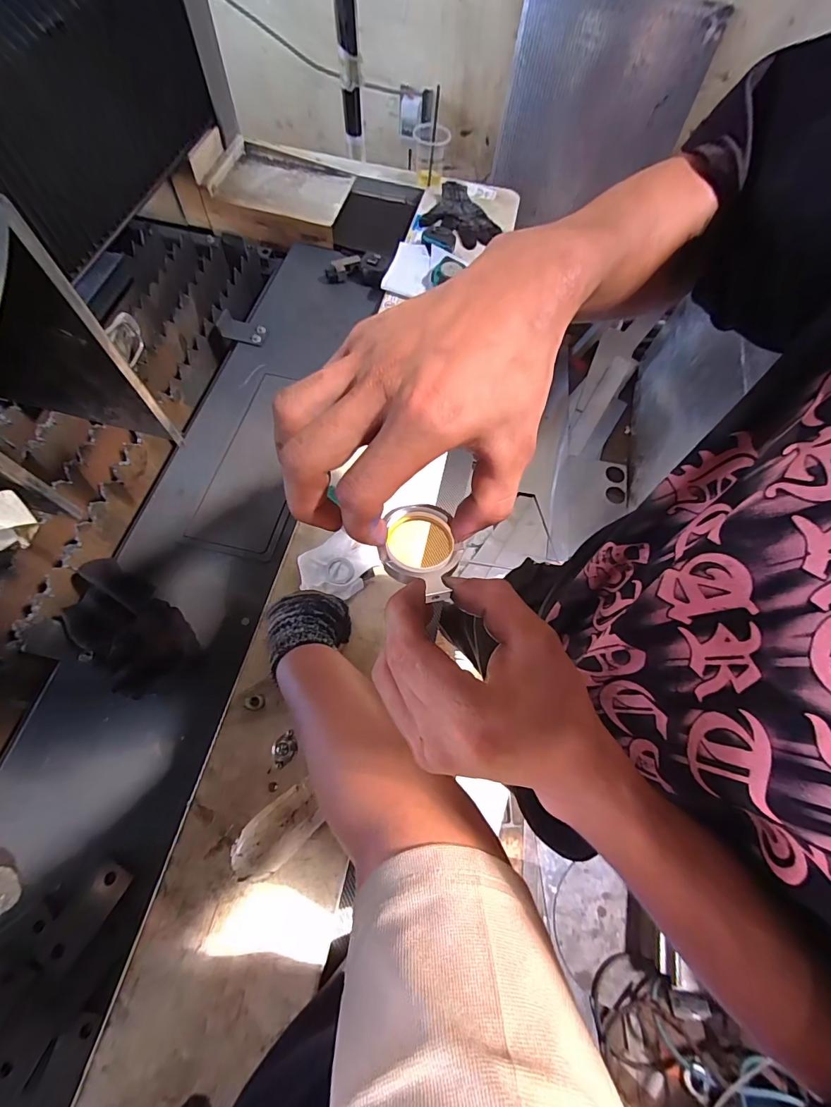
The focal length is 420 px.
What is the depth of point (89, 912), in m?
0.47
